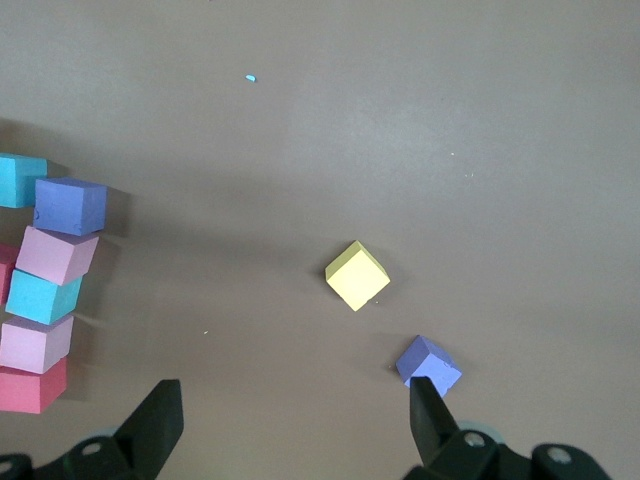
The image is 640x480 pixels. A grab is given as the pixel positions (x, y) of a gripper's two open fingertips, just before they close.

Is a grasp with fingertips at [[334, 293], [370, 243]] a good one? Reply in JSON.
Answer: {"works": true}

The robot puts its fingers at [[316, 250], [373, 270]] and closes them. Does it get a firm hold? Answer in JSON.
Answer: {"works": false, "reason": "finger_hits_object"}

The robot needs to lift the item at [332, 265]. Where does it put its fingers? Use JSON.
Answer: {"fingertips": [[333, 293], [378, 253]]}

